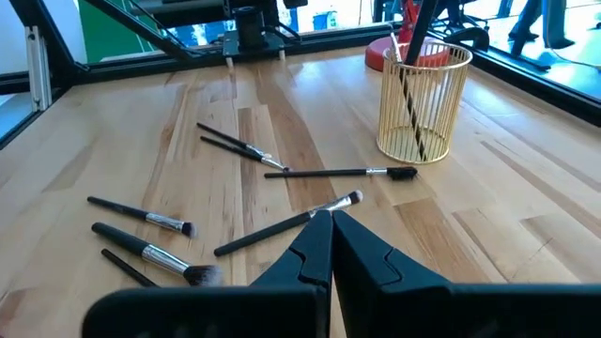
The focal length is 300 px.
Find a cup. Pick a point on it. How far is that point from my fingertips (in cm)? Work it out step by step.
Where the fingertips would meet: pixel (337, 221), depth ≈ 10.9 cm
Cup: pixel (423, 99), depth ≈ 28.0 cm
Forward = object depth - fingertip depth = 28.0 - 10.9 = 17.1 cm
Right of the fingertips ≈ 9.7 cm
Down from the fingertips ≈ -8.4 cm
Distance = sqrt(forward^2 + right^2 + down^2) = sqrt(17.1^2 + 9.7^2 + (-8.4)^2) = 21.4 cm
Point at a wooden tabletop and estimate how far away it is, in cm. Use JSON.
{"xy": [488, 216], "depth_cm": 25.1}
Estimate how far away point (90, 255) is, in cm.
24.5
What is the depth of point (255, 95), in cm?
48.2
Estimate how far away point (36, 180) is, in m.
0.332
